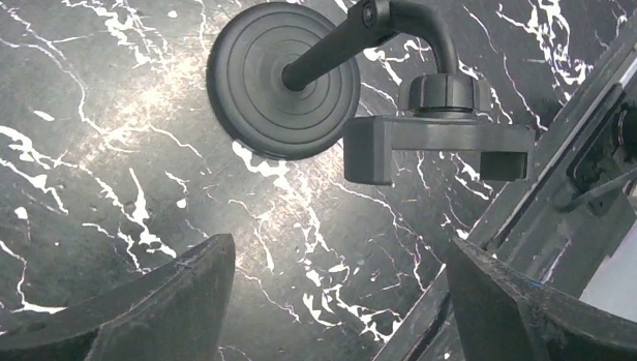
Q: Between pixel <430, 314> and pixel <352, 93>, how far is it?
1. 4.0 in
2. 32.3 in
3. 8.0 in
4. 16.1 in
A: 3. 8.0 in
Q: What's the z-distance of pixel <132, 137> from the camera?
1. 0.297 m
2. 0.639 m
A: 1. 0.297 m
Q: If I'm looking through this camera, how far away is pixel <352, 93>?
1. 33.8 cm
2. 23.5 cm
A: 1. 33.8 cm
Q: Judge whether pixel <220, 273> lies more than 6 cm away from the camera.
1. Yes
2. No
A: 1. Yes
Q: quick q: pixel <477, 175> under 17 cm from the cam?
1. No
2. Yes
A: 1. No
